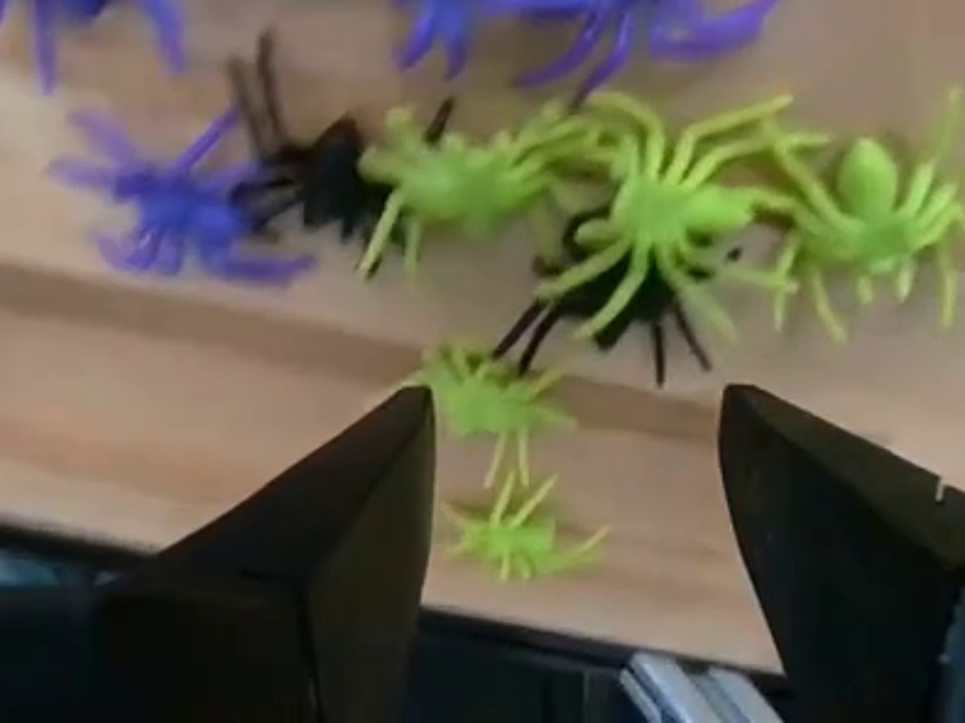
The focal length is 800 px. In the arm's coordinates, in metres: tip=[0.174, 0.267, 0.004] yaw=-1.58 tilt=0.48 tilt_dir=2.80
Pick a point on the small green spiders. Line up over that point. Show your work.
Small green spiders: pixel (495, 403)
Going straight down, the gripper lands at: (599, 362)
Error right in the image ≈ -0.015 m
Error up in the image ≈ -0.010 m
Image right, in the arm's axes = (cos(yaw), sin(yaw)) = (cos(-1.58), sin(-1.58)) = (-0.009, -1.000)
Image up, in the arm's axes = (-sin(yaw), cos(yaw)) = (1.000, -0.009)
Move = error right · image right + error up · image up = -0.015 · (-0.009, -1.000) + (-0.010) · (1.000, -0.009) = (-0.010, 0.015) m
New position = tip + move = (0.174, 0.267) + (-0.010, 0.015) = (0.164, 0.282) m
Length of the move = √((-0.010)² + 0.015²) = 0.018 m
Lined up before moving (within 0.02 m)? 0.018 < 0.02, so yes
